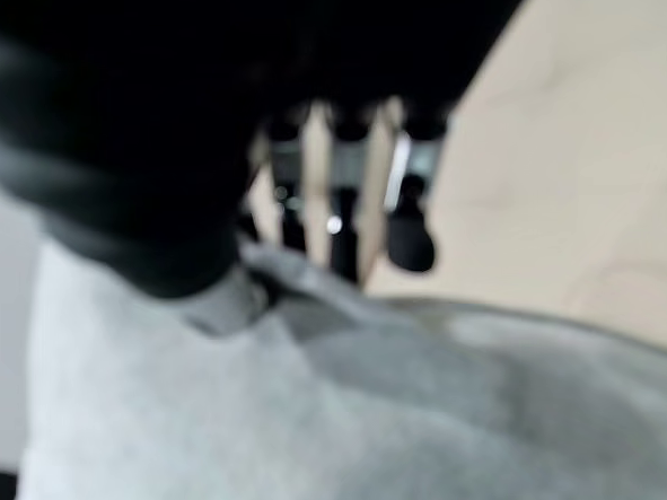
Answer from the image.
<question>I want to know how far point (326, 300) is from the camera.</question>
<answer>101 millimetres</answer>
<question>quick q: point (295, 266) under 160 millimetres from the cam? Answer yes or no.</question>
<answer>yes</answer>
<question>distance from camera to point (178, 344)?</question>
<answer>93 millimetres</answer>
